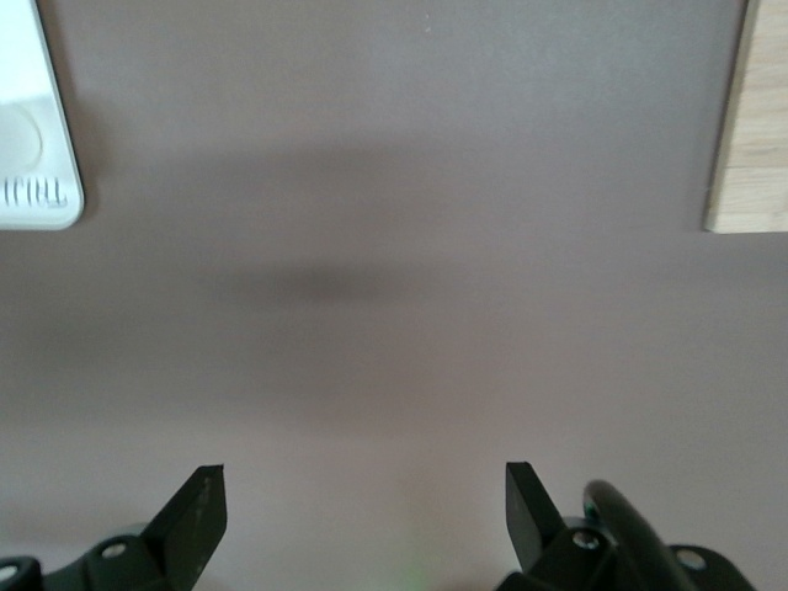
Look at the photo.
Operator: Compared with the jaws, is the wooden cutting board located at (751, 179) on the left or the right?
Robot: right
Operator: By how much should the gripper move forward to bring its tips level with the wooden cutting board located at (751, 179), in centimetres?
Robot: 23.9 centimetres
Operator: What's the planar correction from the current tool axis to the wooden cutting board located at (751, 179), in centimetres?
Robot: right 30.6 centimetres; up 13.0 centimetres
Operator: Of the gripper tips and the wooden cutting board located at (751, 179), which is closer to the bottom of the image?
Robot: the gripper tips
